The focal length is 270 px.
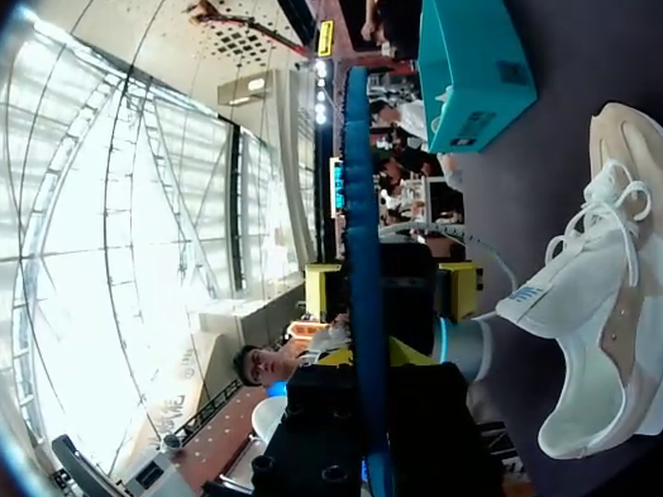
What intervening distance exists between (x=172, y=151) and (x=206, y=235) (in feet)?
6.774

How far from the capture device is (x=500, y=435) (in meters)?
1.423

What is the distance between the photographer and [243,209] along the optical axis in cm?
655.1

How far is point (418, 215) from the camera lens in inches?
105.99

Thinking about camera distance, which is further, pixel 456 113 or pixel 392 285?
pixel 456 113

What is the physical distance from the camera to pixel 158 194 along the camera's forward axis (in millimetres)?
4269

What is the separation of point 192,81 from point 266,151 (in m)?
2.875

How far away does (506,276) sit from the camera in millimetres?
475

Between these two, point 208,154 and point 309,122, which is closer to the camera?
point 208,154

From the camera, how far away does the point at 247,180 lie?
6.562m

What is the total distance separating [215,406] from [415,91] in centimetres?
708.1

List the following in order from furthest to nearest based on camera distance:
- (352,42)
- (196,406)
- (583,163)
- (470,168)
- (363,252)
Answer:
(352,42)
(196,406)
(470,168)
(583,163)
(363,252)

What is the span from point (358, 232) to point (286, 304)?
7.145 m

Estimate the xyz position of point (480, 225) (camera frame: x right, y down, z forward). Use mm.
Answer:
(415, -63, 663)

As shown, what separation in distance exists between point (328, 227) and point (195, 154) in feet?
13.724

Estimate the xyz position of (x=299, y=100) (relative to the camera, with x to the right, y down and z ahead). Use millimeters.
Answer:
(-1007, -3927, 6350)

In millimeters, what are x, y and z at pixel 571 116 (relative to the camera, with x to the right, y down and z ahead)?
(281, -162, 192)

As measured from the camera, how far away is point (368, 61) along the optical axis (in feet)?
16.268

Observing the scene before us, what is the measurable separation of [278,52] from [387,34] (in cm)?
562.6

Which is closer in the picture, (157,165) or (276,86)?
(157,165)

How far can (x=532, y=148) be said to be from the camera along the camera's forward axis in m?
0.314

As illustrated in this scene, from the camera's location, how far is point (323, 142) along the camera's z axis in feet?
23.216

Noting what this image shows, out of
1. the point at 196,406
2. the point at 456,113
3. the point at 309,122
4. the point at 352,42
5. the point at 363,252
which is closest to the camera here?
the point at 363,252
